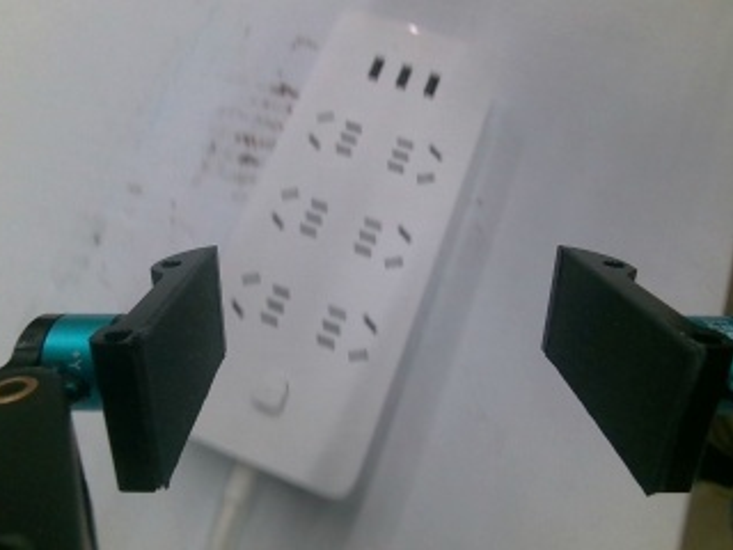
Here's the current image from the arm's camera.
Input: What's the distance to the strip at x=349, y=264 from the camera position?
Output: about 21.0 centimeters
Input: distance camera the spot at x=498, y=195
Output: about 25.1 centimeters
Input: how much behind the spot at x=280, y=305 is the spot at x=115, y=83
Output: about 6.5 centimeters
Input: depth of the spot at x=679, y=143
Output: about 26.0 centimeters
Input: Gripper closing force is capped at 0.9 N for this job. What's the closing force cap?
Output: The closing force is capped at 0.9 N.
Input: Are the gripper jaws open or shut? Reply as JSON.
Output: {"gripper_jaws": "open"}
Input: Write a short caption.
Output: A white power strip lies on a pale, smudged surface between two black gripper jaws.
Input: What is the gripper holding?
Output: The gripper isn't holding anything.
